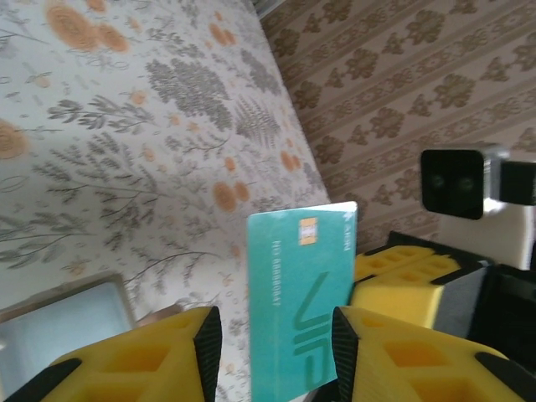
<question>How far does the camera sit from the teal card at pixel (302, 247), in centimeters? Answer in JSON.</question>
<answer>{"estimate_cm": 13.2}</answer>
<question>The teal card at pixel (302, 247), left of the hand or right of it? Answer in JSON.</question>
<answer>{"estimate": "right"}</answer>
